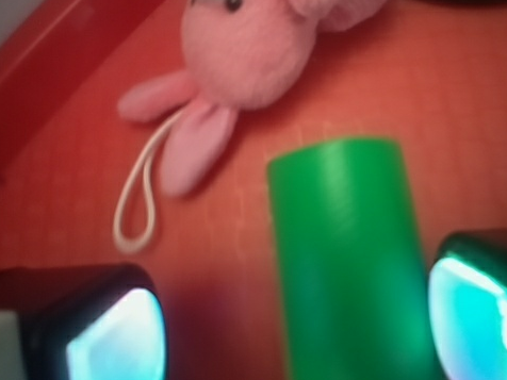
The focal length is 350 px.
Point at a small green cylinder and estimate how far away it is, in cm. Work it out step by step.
Position in the image: (350, 257)
Edge pixels: (281, 286), (425, 271)
Apparent size = √((425 - 281)² + (286 - 271)²) = 145 px
Actual size ≈ 2.9 cm
Depth = focal length · actual size / apparent size = 350 · 2.9 / 145 = 7.0 cm
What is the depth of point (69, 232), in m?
0.096
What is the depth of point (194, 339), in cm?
8.7
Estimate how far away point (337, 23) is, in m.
0.089
